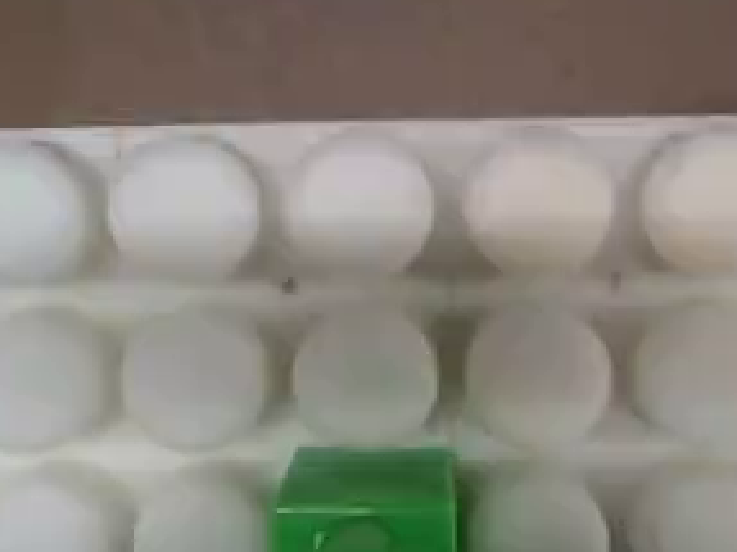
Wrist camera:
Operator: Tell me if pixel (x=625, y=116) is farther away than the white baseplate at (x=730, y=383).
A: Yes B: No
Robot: A: Yes
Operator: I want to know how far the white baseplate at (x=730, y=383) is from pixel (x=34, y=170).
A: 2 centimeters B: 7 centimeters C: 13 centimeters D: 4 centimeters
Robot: C: 13 centimeters
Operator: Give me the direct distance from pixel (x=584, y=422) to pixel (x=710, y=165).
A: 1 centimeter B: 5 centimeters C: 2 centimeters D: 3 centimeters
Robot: B: 5 centimeters
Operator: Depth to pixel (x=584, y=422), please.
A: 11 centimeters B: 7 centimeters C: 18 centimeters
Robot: C: 18 centimeters
